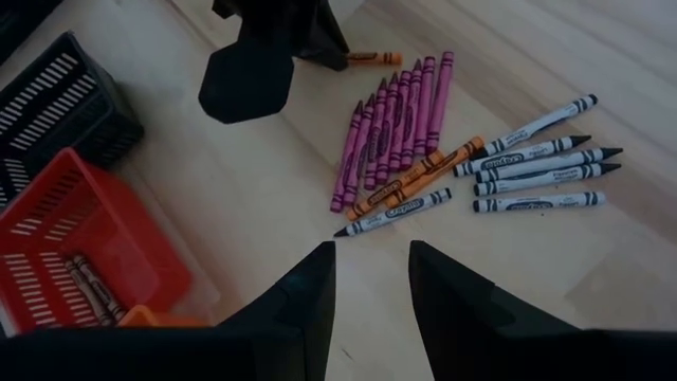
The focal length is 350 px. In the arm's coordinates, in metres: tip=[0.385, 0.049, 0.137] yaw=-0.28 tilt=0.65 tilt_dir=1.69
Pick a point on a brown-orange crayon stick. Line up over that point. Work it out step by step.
Brown-orange crayon stick: pixel (473, 146)
Where the gripper would land: (413, 264)
Gap right in the image ≈ 0.047 m
Gap up in the image ≈ 0.083 m
Image right, in the arm's axes = (cos(yaw), sin(yaw)) = (cos(-0.28), sin(-0.28)) = (0.961, -0.276)
Image up, in the arm's axes = (-sin(yaw), cos(yaw)) = (0.276, 0.961)
Move = gap right * image right + gap up * image up = 0.047 * (0.961, -0.276) + 0.083 * (0.276, 0.961) = (0.068, 0.067) m
Target = tip + move = (0.385, 0.049) + (0.068, 0.067) = (0.453, 0.116) m
Length of the move = sqrt(0.068^2 + 0.067^2) = 0.095 m
Lined up before moving (within 0.02 m)? 0.095 >= 0.02, so no
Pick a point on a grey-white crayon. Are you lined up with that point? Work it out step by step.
Grey-white crayon: pixel (540, 179)
Where the gripper would land: (413, 264)
Gap right in the image ≈ 0.087 m
Gap up in the image ≈ 0.055 m
Image right, in the arm's axes = (cos(yaw), sin(yaw)) = (cos(-0.28), sin(-0.28)) = (0.961, -0.276)
Image up, in the arm's axes = (-sin(yaw), cos(yaw)) = (0.276, 0.961)
Move = gap right * image right + gap up * image up = 0.087 * (0.961, -0.276) + 0.055 * (0.276, 0.961) = (0.099, 0.029) m
Target = tip + move = (0.385, 0.049) + (0.099, 0.029) = (0.484, 0.078) m
Length of the move = sqrt(0.099^2 + 0.029^2) = 0.103 m
Lined up (within 0.02 m)? 0.103 >= 0.02, so no
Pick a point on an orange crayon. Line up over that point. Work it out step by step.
Orange crayon: pixel (358, 58)
Where the gripper would land: (413, 264)
Gap right in the image ≈ -0.038 m
Gap up in the image ≈ 0.170 m
Image right, in the arm's axes = (cos(yaw), sin(yaw)) = (cos(-0.28), sin(-0.28)) = (0.961, -0.276)
Image up, in the arm's axes = (-sin(yaw), cos(yaw)) = (0.276, 0.961)
Move = gap right * image right + gap up * image up = -0.038 * (0.961, -0.276) + 0.170 * (0.276, 0.961) = (0.010, 0.174) m
Target = tip + move = (0.385, 0.049) + (0.010, 0.174) = (0.395, 0.223) m
Length of the move = sqrt(0.010^2 + 0.174^2) = 0.174 m
Lined up before moving (within 0.02 m)? 0.174 >= 0.02, so no
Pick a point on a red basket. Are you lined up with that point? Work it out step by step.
Red basket: pixel (78, 212)
Where the gripper would land: (413, 264)
Gap right in the image ≈ -0.298 m
Gap up in the image ≈ 0.045 m
Image right, in the arm's axes = (cos(yaw), sin(yaw)) = (cos(-0.28), sin(-0.28)) = (0.961, -0.276)
Image up, in the arm's axes = (-sin(yaw), cos(yaw)) = (0.276, 0.961)
Move = gap right * image right + gap up * image up = -0.298 * (0.961, -0.276) + 0.045 * (0.276, 0.961) = (-0.274, 0.125) m
Target = tip + move = (0.385, 0.049) + (-0.274, 0.125) = (0.111, 0.174) m
Length of the move = sqrt((-0.274)^2 + 0.125^2) = 0.301 m
Lined up (within 0.02 m)? 0.301 >= 0.02, so no
